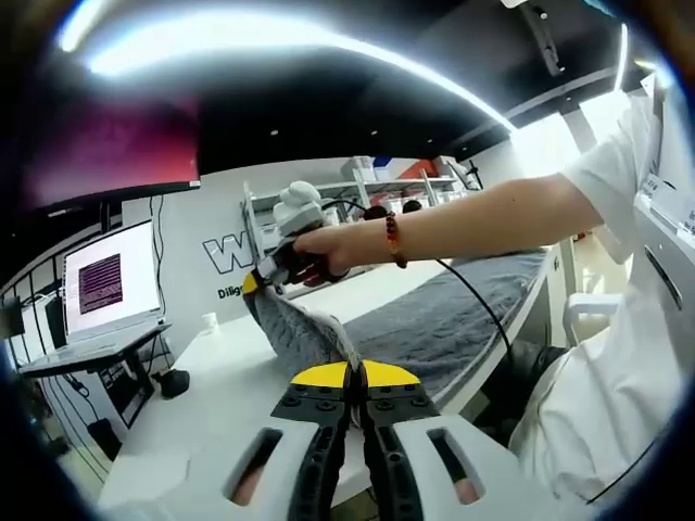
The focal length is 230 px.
- Quick one: depth of point (396,396)? A rough figure will do.
- 8 centimetres
- How far is point (218,91) from me, looking through this camera? A rough figure will do.
- 150 centimetres
- Depth check: is point (321,398) in front of point (269,393) from the camera's point of view? Return a boolean.
- true
- Would you say point (199,404) is behind point (426,195), depth-wise, from the camera's view? Return a boolean.
- false
